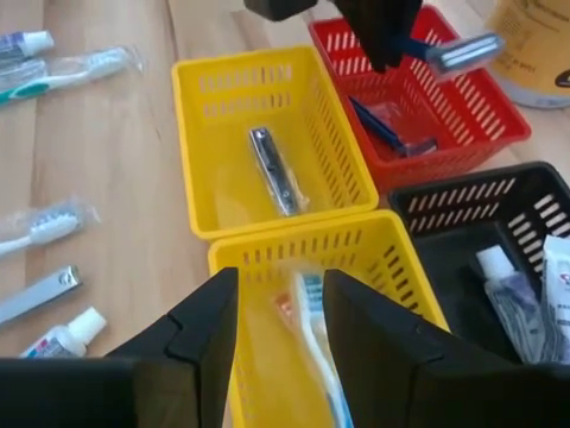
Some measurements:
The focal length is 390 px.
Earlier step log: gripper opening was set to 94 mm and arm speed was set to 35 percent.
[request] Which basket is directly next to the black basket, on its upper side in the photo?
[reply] The red basket
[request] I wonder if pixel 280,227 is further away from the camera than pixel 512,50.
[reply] nope
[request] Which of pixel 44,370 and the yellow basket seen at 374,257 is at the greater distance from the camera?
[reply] the yellow basket seen at 374,257
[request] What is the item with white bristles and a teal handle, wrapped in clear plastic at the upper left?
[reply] A toothbrush
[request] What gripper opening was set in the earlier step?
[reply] The gripper opening was set to 94 mm.
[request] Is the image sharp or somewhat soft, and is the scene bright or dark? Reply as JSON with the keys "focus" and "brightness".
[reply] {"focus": "somewhat soft", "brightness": "bright"}
